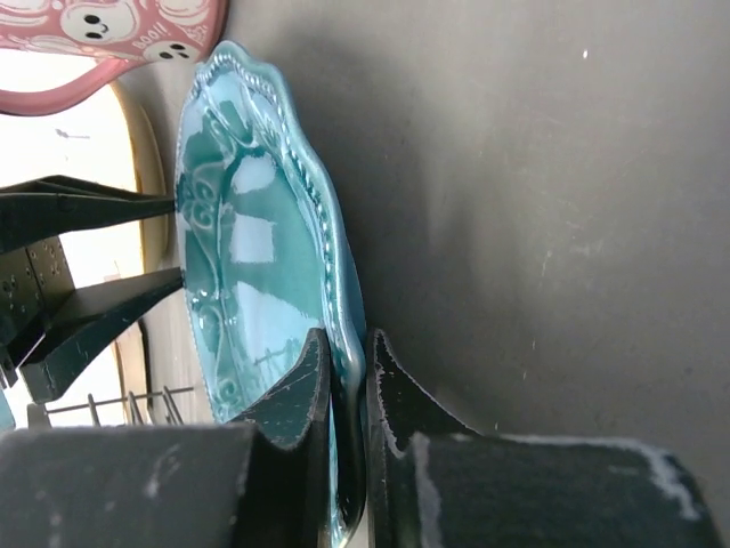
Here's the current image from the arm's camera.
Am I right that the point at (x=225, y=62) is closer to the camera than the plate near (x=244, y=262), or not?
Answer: Yes.
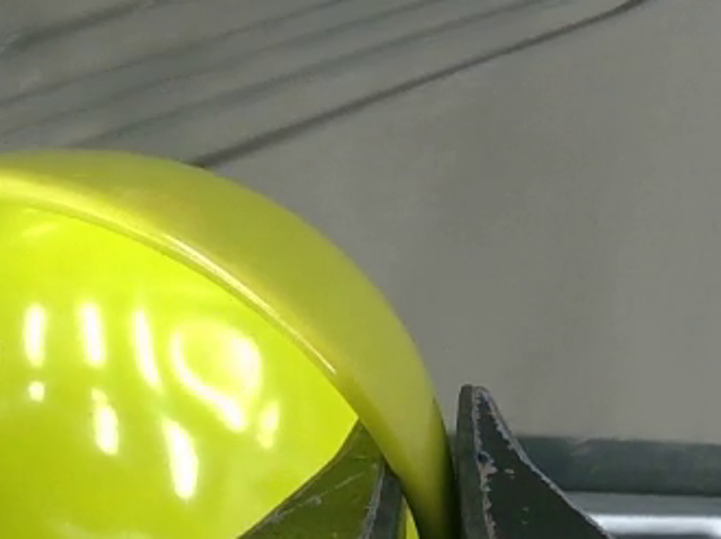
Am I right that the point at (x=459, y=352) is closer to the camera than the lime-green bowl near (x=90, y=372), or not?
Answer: No.
